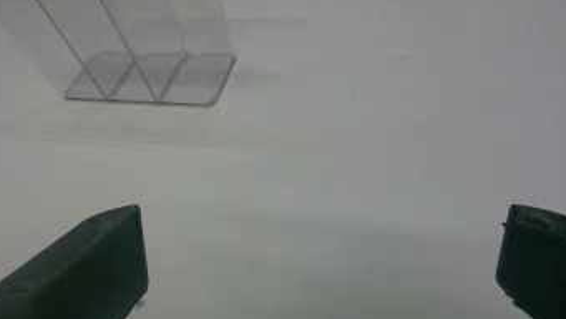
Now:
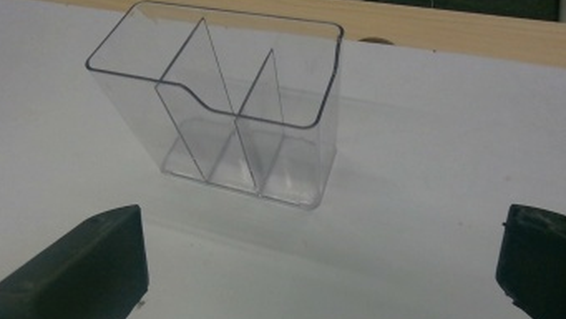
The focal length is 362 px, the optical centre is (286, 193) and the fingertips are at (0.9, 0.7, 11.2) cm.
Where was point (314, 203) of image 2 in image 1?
[212, 101]
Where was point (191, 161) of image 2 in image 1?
[94, 87]
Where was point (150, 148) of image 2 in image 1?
[54, 82]
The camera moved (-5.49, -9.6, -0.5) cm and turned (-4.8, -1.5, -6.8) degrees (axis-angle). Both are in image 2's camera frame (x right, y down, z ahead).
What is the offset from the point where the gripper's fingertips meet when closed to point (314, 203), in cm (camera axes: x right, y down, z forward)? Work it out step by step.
Match in image 1: (212, 101)
Lens distortion: small
Without the rotation = (212, 101) rotated by (4.8, 1.5, 6.8) degrees = (233, 61)
Disparity in y = 61 − 203 = -142 px
Pixels from centre = 61 − 193 = -132 px
Depth = (focal length × move down − pixels from centre × move ahead) / disparity = (362 × (-9.6) − (-132) × (-0.5)) / (-142) = (-3475.2 − 66) / (-142) = -3541.2 / (-142) = 24.9 cm
Right of the camera = (x − centre x) × depth / focal length = (314 − 286) × 24.9 / 362 = 1.9 cm
Down from the camera = (y − centre y) × depth / focal length = (203 − 193) × 24.9 / 362 = 0.7 cm
From the fingertips = (right, down, depth) − fingertips = (1.9, 0.7, 24.9) − (0.9, 0.7, 11.2) = (1.0, 0.0, 13.7) cm
Between the fingers? no
